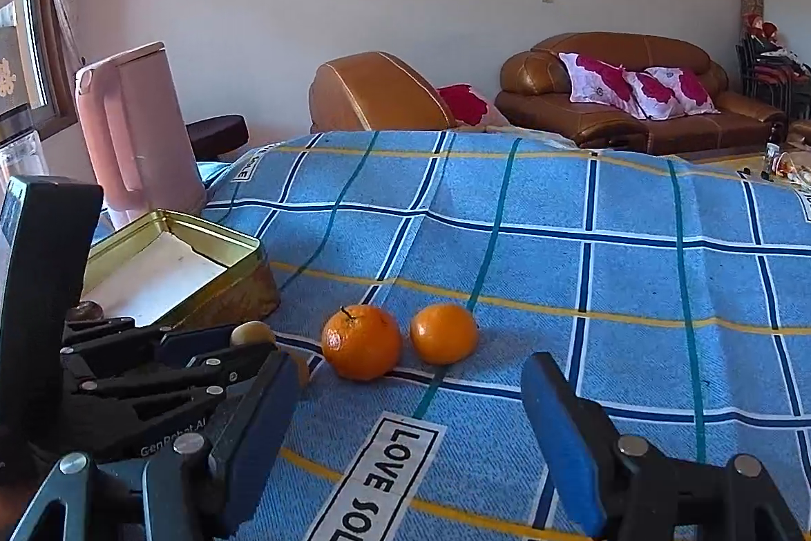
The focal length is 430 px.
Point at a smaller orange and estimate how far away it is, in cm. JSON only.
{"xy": [443, 332], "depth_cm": 23.9}
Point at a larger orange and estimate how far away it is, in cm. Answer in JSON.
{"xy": [362, 341], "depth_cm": 23.3}
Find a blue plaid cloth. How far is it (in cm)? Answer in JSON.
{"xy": [722, 326], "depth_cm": 22.4}
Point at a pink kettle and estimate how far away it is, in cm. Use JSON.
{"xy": [132, 123], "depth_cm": 38.2}
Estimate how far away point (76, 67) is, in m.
1.592
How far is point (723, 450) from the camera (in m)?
0.156
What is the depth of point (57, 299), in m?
0.095
